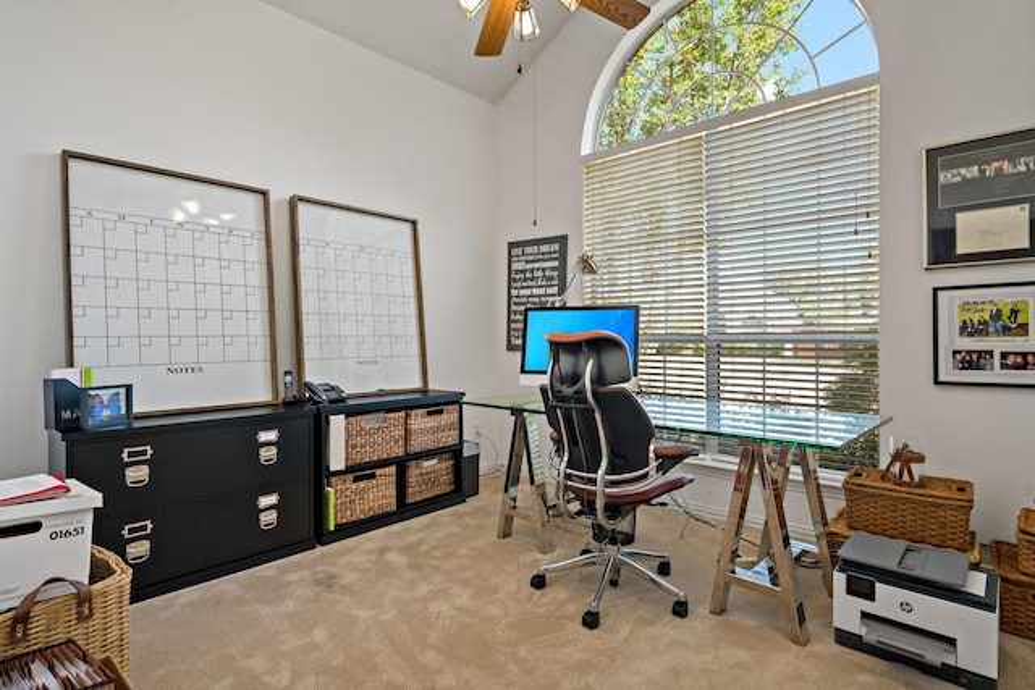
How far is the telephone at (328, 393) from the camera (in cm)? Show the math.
Opposite edges: (304, 390), (347, 395)
Real span across the view: about 24.0 cm
Apparent span = sqrt((347 - 304)^2 + (395 - 390)^2) = 43 px
Focal length: about 570 px
Distance from the camera = focal length * real span / apparent span = 570 * 24.0 / 43 = 318.1 cm
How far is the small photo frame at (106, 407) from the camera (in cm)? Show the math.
Opposite edges: (79, 407), (133, 407)
Real span across the view: about 22.5 cm
Apparent span = 133 - 79 = 54 px
Distance from the camera = focal length * real span / apparent span = 570 * 22.5 / 54 = 237.5 cm
